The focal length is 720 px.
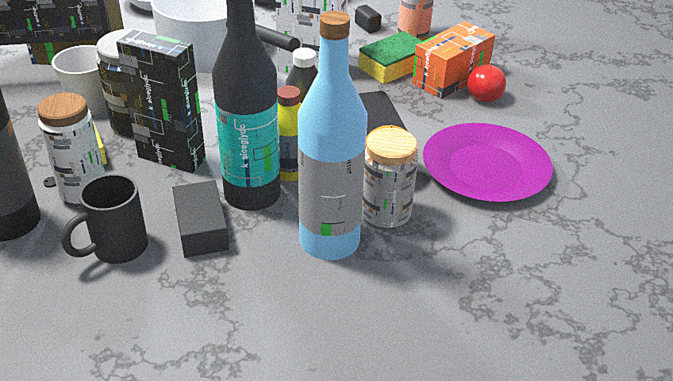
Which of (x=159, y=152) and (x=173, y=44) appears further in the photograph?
(x=159, y=152)

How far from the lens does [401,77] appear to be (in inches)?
47.48

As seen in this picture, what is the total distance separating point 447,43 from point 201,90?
0.399 metres

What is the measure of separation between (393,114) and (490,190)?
211 millimetres

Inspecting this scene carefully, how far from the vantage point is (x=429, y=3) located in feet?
4.091

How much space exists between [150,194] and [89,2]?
0.339 metres

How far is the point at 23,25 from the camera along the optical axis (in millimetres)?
1096

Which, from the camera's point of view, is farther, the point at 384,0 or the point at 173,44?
the point at 384,0

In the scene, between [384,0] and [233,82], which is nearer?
[233,82]

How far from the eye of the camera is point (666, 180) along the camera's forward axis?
101.1 cm

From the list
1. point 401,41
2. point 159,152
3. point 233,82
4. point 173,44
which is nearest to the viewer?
point 233,82

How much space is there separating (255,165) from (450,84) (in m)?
0.405

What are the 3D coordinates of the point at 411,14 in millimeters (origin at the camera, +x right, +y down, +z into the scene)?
(130, -304, 1254)

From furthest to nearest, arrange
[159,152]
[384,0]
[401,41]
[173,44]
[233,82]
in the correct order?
[384,0] → [401,41] → [159,152] → [173,44] → [233,82]

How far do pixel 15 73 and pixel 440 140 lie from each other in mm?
700

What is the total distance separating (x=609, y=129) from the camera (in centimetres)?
110.3

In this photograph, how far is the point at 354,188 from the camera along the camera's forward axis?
32.21 inches

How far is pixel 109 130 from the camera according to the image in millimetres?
1071

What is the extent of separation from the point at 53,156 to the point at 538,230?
612 mm

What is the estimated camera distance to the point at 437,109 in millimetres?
1136

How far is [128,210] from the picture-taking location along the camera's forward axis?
0.827 meters

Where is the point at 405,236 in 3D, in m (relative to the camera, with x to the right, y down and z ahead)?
(0.088, 0.058, 0.913)

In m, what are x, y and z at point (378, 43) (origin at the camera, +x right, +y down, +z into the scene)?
(0.071, -0.247, 1.214)
